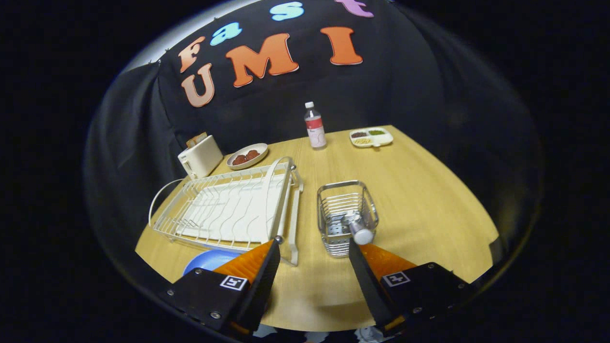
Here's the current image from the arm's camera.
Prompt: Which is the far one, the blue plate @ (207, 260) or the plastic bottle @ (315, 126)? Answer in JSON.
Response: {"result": "plastic bottle"}

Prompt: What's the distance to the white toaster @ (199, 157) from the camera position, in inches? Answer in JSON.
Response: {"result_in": 22.4}

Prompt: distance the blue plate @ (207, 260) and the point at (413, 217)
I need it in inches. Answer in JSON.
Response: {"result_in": 16.2}

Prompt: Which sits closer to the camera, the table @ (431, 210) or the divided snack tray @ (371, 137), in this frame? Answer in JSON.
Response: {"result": "table"}

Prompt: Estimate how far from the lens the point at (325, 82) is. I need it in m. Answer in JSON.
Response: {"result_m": 0.588}

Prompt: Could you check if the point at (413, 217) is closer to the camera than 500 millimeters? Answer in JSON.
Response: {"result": true}

